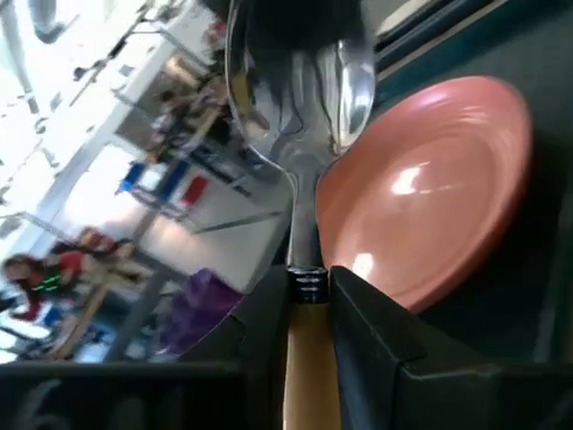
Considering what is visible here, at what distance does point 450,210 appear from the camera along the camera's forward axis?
12.18 inches

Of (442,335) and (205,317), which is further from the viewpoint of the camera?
(205,317)

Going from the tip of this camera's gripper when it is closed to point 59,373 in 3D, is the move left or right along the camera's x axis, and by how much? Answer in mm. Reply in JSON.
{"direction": "left", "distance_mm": 28}

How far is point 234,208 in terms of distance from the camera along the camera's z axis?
4.327 metres

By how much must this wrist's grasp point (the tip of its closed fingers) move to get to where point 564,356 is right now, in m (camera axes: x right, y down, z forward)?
(0.127, 0.049, 0.078)

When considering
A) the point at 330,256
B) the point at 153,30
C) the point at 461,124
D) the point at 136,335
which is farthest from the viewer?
the point at 153,30

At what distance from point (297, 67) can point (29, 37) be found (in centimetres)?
464.2

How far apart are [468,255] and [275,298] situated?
0.186 m

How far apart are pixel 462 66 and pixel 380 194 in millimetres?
174

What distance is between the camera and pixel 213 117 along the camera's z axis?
3931 millimetres

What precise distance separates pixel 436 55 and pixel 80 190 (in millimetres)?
4051

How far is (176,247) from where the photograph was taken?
4.113 metres

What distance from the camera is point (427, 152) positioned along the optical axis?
0.375 metres

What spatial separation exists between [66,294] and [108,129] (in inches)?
66.63

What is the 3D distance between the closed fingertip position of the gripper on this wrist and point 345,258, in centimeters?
28.7

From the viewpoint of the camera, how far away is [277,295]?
3.32 inches

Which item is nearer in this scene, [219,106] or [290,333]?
[290,333]

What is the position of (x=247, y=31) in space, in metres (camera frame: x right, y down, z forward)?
(-0.010, -0.048, 0.100)

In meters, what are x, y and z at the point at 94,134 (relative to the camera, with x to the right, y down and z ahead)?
(-1.959, -0.824, 3.896)

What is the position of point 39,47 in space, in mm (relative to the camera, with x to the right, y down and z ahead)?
(-2411, -1641, 3699)

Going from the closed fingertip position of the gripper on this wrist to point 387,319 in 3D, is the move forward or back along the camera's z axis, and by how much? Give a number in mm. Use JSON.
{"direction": "back", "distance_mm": 37}

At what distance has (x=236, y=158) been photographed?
400.4 cm

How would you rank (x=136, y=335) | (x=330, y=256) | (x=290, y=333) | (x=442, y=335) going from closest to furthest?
(x=442, y=335) → (x=290, y=333) → (x=330, y=256) → (x=136, y=335)

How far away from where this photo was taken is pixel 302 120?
0.102 metres

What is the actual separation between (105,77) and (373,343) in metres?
4.556

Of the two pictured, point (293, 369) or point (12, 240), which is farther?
point (12, 240)

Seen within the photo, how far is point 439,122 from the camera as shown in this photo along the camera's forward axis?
0.366 metres
